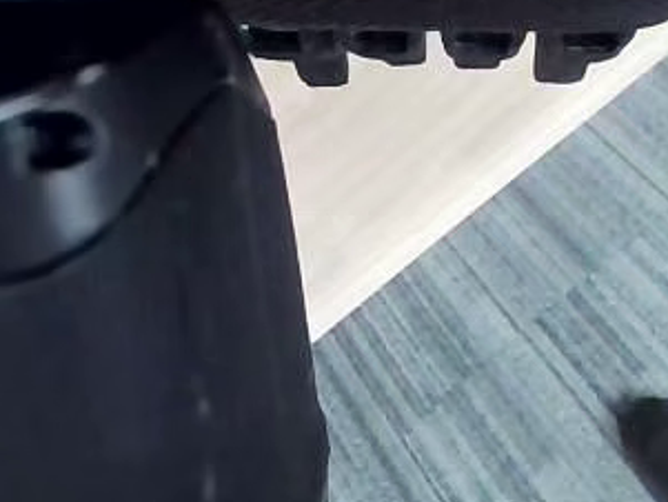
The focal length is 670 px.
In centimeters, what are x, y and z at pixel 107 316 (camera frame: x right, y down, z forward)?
(-1.7, 0.5, 5.4)

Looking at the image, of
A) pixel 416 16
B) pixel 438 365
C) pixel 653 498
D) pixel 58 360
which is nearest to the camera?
pixel 58 360

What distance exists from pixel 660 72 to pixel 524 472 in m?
0.389

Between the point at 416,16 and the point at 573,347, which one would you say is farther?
the point at 573,347

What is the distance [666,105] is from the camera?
60.0 cm

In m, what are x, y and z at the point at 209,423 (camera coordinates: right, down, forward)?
(-0.011, 0.015, 0.063)

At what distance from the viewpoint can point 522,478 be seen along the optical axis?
22.07 inches

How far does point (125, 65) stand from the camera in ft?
0.165

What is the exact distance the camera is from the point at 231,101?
0.202 ft

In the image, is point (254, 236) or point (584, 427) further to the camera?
point (584, 427)

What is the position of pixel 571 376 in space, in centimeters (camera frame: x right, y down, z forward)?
(20.2, 10.7, 56.8)

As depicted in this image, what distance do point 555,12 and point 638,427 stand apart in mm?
545

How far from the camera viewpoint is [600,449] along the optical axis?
54.5 cm

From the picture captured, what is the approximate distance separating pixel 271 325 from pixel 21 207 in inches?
1.15

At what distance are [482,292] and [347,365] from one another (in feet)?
0.477

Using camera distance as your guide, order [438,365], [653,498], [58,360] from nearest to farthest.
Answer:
[58,360] → [653,498] → [438,365]

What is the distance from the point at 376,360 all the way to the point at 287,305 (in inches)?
22.50

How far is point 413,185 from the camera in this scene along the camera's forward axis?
1.991 ft

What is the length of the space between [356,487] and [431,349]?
0.136 m

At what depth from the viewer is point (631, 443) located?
0.537 metres

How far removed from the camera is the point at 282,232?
7.3 centimetres

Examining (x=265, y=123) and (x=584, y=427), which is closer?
(x=265, y=123)

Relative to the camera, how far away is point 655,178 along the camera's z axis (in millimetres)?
587
